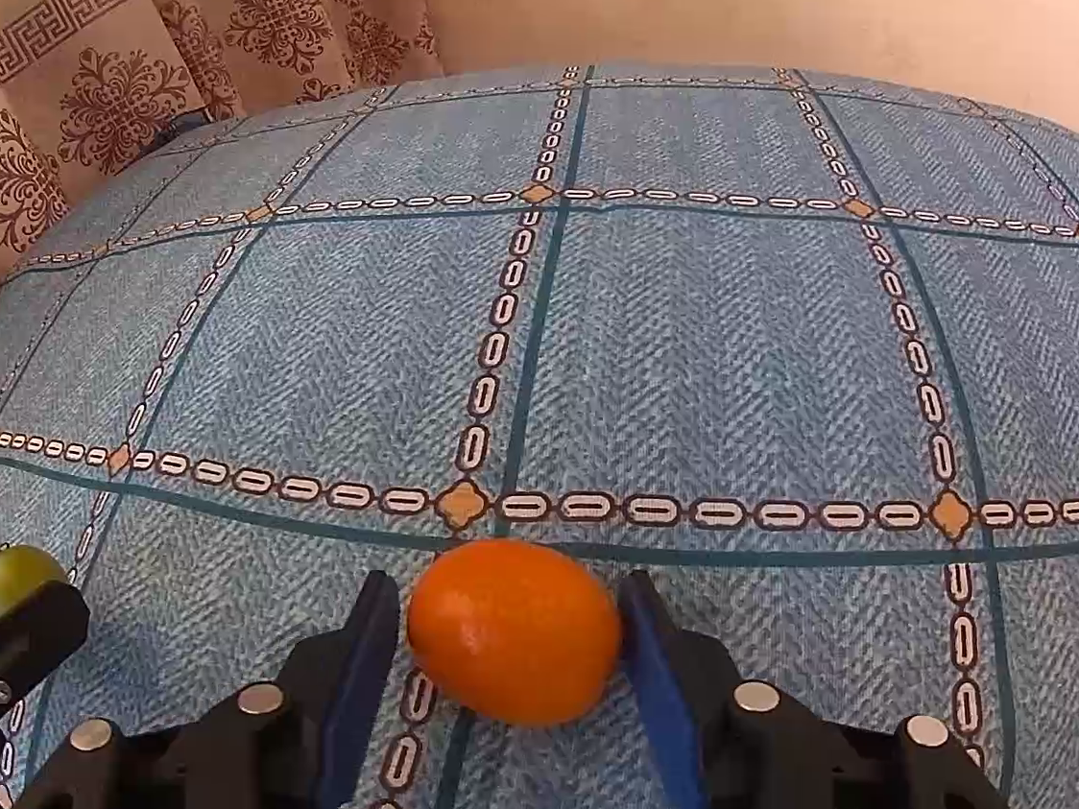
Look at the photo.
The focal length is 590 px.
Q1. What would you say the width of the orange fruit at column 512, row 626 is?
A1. Roughly 4.0 cm.

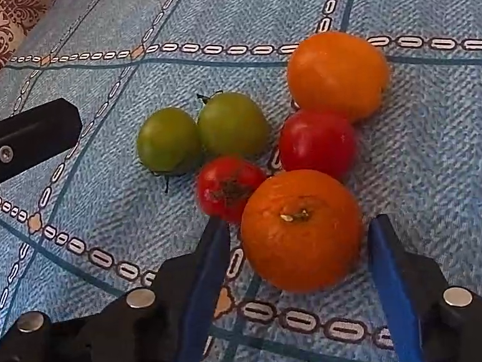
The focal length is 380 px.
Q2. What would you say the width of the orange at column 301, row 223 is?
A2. Roughly 3.6 cm.

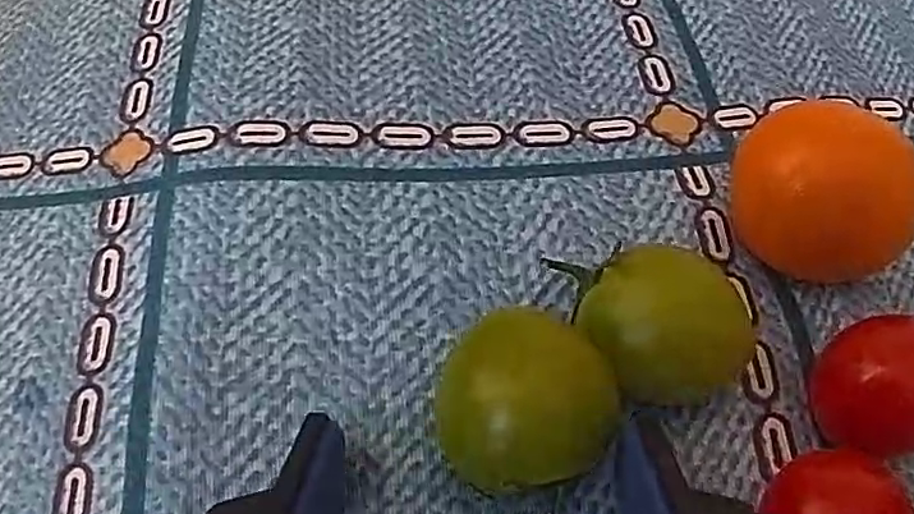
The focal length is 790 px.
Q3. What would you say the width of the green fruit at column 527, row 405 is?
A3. Roughly 2.8 cm.

